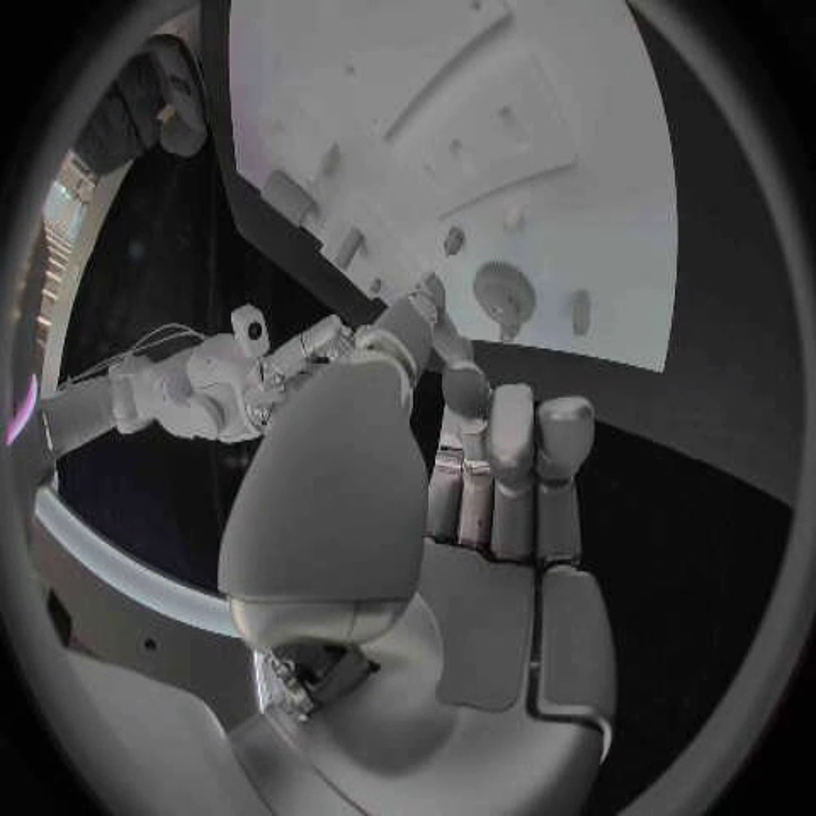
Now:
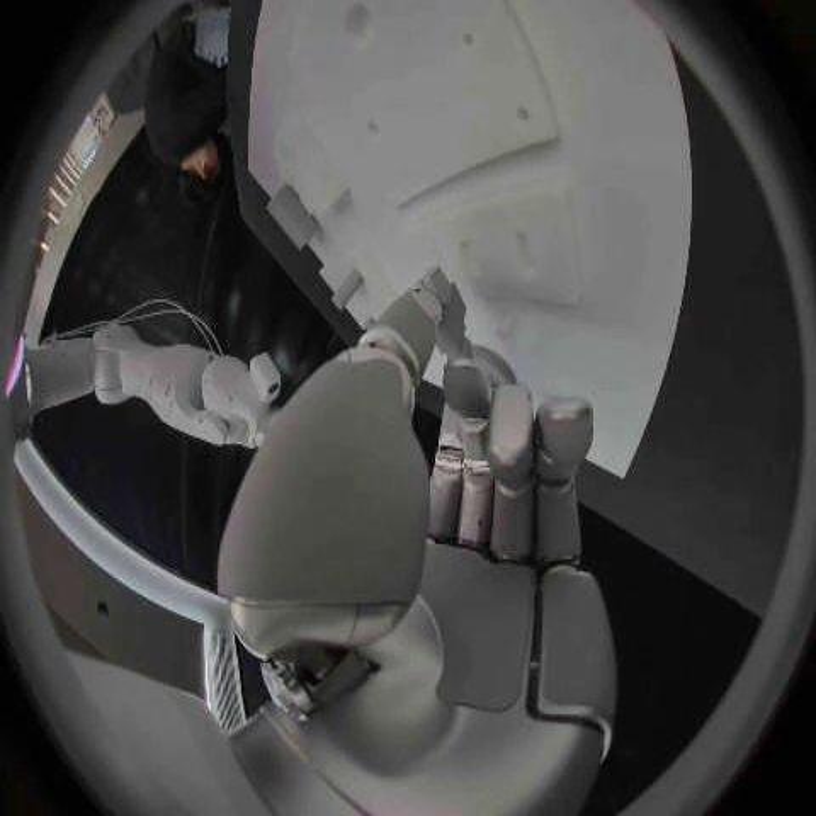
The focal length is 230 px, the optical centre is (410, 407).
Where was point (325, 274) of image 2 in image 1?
[325, 251]
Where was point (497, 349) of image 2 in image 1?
[504, 255]
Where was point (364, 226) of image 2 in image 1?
[355, 177]
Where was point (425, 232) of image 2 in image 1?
[414, 151]
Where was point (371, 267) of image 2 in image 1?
[369, 219]
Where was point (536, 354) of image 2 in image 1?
[548, 246]
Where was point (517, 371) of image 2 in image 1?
[529, 275]
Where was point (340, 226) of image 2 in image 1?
[333, 189]
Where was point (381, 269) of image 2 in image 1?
[379, 216]
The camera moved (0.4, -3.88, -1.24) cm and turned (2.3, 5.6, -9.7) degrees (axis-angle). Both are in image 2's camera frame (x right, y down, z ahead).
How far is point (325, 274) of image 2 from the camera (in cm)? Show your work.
Same point in image 1: (325, 251)
Lens distortion: too large to triangulate
Depth ≈ 30.7 cm
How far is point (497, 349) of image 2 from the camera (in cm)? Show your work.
Same point in image 1: (504, 255)
Lens distortion: too large to triangulate
Depth ≈ 19.2 cm
